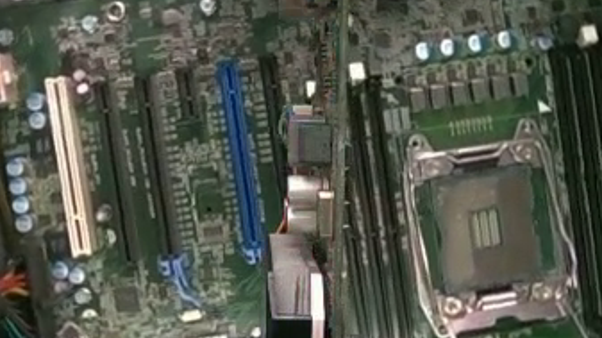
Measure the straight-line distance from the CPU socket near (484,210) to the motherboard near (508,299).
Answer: roughly 4.6 centimeters
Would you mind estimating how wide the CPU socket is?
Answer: About 7.7 centimeters across.
